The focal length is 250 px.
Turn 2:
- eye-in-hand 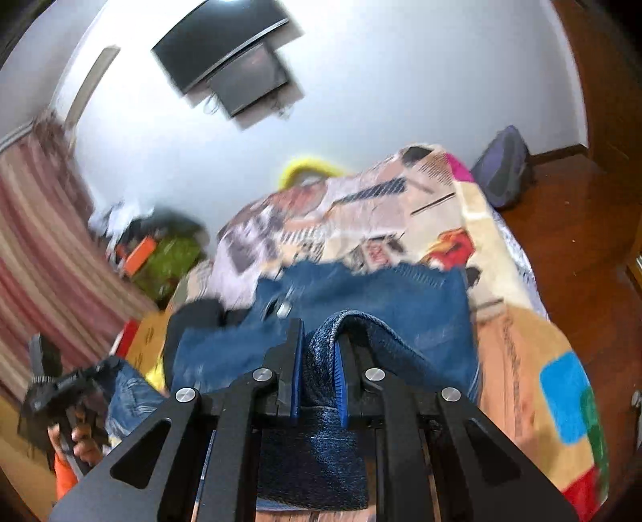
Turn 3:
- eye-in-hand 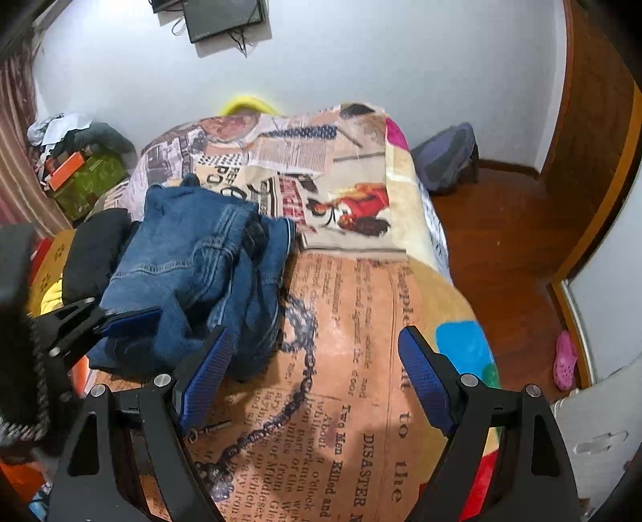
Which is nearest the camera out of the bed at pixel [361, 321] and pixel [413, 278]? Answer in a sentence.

Between the bed at pixel [361, 321] and pixel [413, 278], the lens is nearest to the bed at pixel [361, 321].

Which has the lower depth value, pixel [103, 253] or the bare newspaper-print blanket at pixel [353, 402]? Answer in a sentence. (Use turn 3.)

In the depth comparison of pixel [103, 253] and the bare newspaper-print blanket at pixel [353, 402], the closer one is the bare newspaper-print blanket at pixel [353, 402].

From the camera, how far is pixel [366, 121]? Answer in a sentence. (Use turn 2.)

The z-distance from the camera to pixel [366, 121] is 114.3 cm.

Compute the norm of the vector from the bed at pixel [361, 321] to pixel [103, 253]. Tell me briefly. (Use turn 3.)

Straight-line distance, the bed at pixel [361, 321] to pixel [103, 253]: 49.7 cm.

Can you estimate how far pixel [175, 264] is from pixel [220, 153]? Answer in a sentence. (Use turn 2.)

Between pixel [220, 153] and pixel [175, 264], the distance is 80.3 cm.

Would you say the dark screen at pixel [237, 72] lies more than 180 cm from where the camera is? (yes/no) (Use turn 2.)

No.

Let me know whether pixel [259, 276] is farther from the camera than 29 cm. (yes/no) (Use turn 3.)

No.

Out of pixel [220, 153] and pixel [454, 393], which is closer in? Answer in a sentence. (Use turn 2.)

Between pixel [220, 153] and pixel [454, 393], the one closer to the camera is pixel [454, 393].

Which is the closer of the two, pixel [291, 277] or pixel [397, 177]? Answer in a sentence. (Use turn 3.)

Comparing how far pixel [291, 277] and pixel [397, 177] are from the camera, the nearer is pixel [291, 277].

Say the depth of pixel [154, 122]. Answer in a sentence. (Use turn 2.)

The camera sees pixel [154, 122] at a depth of 115.8 cm.

